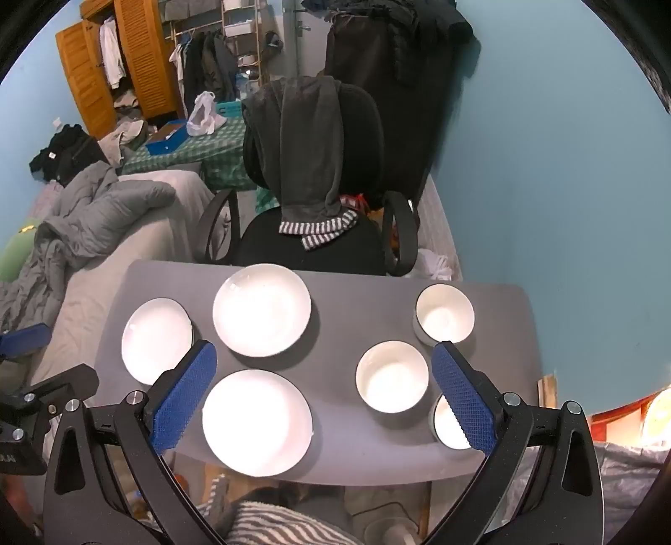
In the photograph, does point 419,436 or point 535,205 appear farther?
point 535,205

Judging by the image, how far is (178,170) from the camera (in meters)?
1.039

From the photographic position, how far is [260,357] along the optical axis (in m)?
0.373

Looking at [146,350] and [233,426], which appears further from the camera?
[146,350]

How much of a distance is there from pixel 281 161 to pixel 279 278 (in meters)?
0.456

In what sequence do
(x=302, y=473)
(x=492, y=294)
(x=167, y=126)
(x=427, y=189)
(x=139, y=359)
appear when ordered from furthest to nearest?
(x=167, y=126), (x=427, y=189), (x=492, y=294), (x=139, y=359), (x=302, y=473)

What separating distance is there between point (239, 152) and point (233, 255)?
89.5 cm

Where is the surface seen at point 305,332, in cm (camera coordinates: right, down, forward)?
(-3.7, 8.9, 42.5)

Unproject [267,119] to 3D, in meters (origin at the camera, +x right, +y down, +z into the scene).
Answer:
(-0.168, -0.453, 0.613)

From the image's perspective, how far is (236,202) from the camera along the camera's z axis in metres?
0.768

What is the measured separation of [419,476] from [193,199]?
128.0 centimetres

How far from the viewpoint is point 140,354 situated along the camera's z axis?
379 mm

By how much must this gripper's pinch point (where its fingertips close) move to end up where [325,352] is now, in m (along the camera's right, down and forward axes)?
(-0.004, 0.083, 0.279)

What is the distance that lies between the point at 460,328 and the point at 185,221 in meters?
1.117

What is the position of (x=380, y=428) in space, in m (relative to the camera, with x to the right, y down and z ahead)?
(0.082, 0.230, 0.346)

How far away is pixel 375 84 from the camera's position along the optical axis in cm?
70.8

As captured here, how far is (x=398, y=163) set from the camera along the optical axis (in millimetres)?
1012

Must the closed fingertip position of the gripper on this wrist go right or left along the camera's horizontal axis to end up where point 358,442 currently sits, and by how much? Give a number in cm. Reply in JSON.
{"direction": "right", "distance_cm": 4.7}

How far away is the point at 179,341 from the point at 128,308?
0.551 feet

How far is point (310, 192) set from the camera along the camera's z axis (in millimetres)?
792

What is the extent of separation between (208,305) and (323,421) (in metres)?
0.287

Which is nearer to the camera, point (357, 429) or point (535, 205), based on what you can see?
point (357, 429)

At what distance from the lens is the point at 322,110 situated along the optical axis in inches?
23.68

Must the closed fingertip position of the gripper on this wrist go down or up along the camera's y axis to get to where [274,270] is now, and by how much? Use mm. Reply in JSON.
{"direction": "up", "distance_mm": 53}

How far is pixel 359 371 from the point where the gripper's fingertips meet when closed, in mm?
254

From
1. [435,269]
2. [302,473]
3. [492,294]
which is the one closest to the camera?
[302,473]

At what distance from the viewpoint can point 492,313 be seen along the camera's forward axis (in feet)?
1.463
